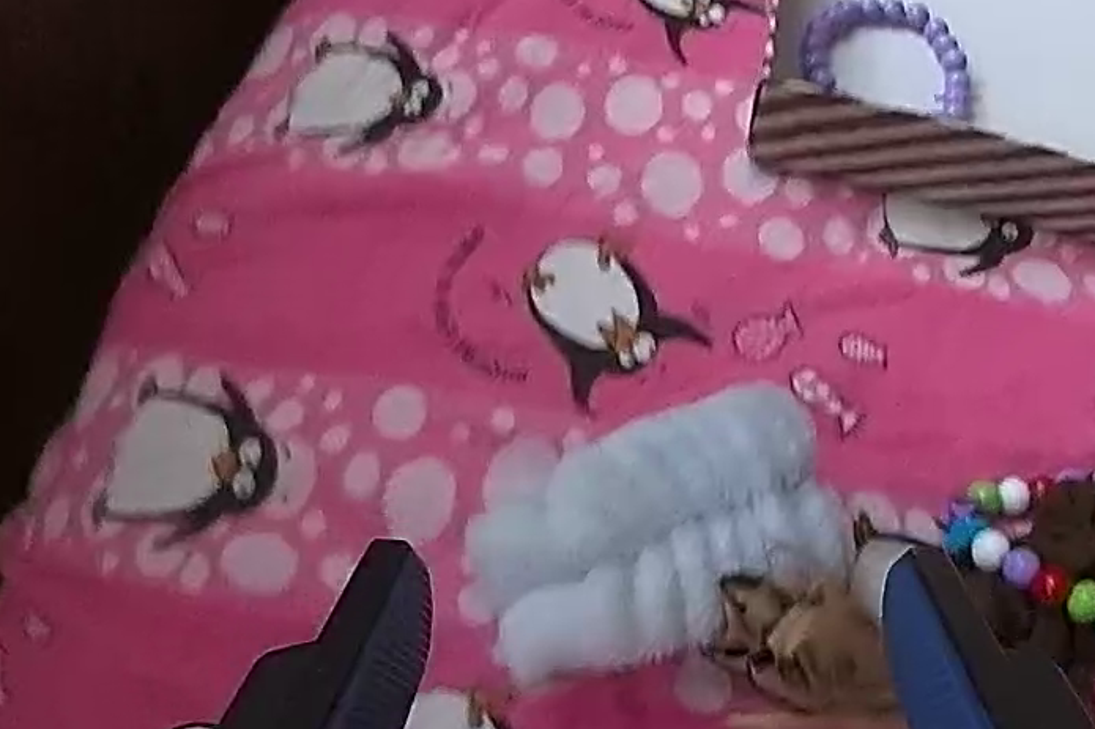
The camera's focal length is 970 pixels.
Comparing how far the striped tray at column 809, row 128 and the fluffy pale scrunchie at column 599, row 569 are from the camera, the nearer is the fluffy pale scrunchie.
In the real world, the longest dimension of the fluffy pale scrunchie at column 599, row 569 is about 0.072 m.
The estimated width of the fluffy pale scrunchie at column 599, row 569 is 0.047 m.
